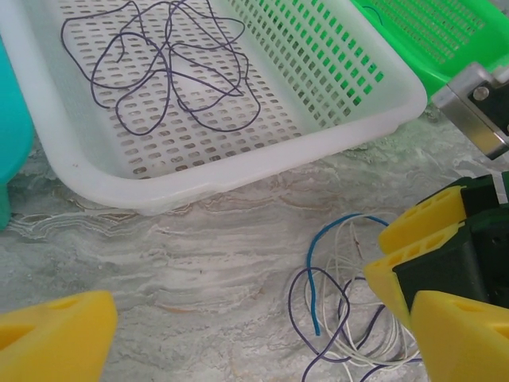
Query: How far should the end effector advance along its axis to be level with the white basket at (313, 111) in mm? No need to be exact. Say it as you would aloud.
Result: Two hundred fifty-eight millimetres.
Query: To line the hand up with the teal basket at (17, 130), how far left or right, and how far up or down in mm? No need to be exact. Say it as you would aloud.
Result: One hundred four millimetres to the left and thirty-eight millimetres up.
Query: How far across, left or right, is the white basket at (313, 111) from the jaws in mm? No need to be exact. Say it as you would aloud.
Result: Fifty-three millimetres to the right.
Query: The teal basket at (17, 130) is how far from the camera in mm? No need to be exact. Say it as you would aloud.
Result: One hundred thirty-one millimetres.
